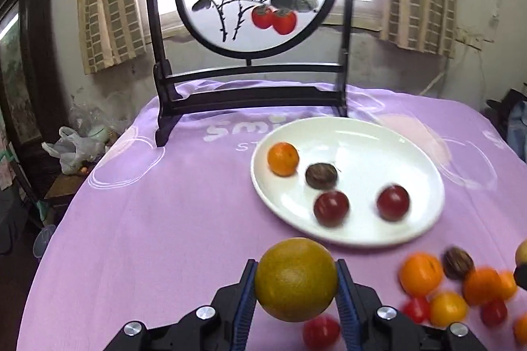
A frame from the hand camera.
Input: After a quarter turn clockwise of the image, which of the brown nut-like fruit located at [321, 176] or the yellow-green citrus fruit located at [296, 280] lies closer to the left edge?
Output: the yellow-green citrus fruit
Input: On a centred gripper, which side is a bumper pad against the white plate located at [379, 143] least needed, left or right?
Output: left
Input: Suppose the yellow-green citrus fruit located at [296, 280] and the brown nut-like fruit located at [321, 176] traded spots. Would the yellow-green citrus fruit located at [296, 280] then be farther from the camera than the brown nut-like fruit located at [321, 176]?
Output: yes
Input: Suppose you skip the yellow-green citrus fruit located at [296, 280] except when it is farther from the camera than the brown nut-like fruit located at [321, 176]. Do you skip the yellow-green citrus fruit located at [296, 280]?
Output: yes
